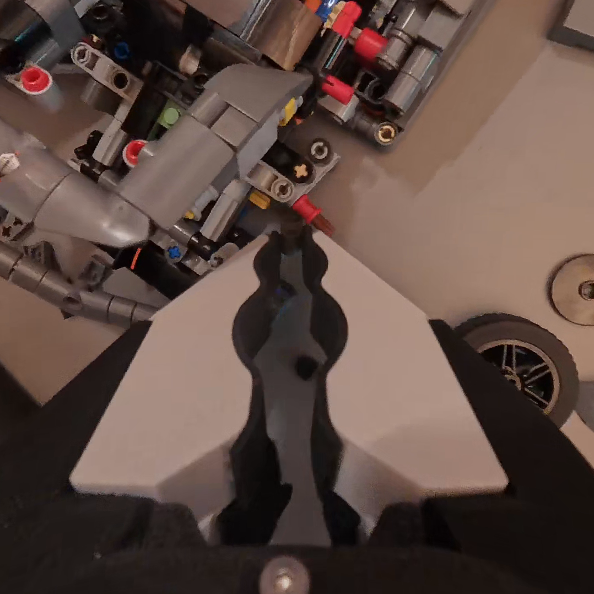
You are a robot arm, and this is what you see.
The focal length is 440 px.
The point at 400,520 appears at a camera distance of 6 cm.
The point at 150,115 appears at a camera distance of 13 cm.
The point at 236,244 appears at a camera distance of 15 cm.
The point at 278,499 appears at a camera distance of 18 cm.
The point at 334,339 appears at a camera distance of 10 cm.
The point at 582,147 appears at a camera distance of 15 cm.
